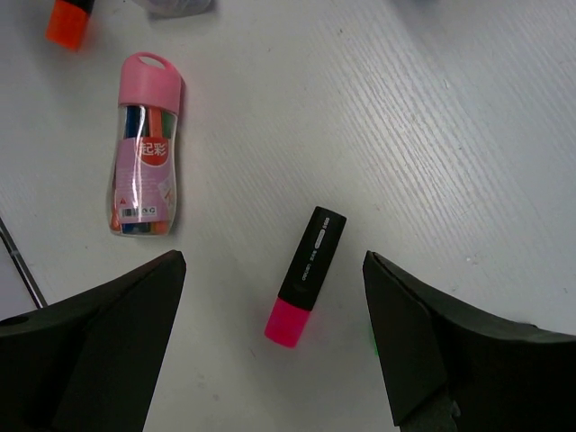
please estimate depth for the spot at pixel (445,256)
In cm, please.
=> About 24 cm.
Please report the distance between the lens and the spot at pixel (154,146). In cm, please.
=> About 25 cm.
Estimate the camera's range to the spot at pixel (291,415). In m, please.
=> About 0.28 m.
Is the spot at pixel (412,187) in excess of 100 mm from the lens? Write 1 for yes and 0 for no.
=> 1
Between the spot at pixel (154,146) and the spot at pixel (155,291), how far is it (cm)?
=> About 16 cm.
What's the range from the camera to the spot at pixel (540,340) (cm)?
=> About 6 cm.
